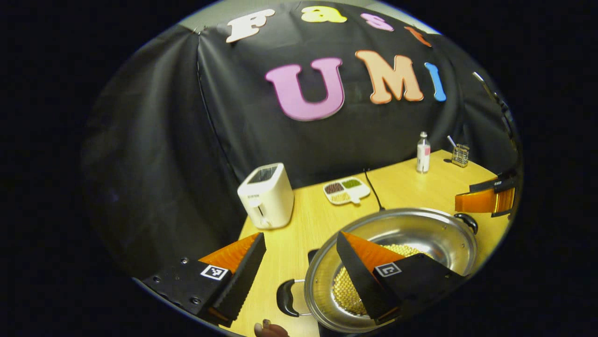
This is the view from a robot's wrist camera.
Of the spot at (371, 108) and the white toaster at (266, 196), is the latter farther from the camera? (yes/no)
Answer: no
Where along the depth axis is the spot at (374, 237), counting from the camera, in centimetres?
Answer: It's 23.2 cm away.
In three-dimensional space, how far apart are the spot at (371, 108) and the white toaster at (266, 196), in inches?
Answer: About 22.0 in, straight-line.
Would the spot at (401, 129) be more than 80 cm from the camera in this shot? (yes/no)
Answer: no
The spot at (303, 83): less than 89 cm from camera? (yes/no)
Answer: yes
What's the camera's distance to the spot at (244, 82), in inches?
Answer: The spot at (244, 82) sits about 19.4 in away.
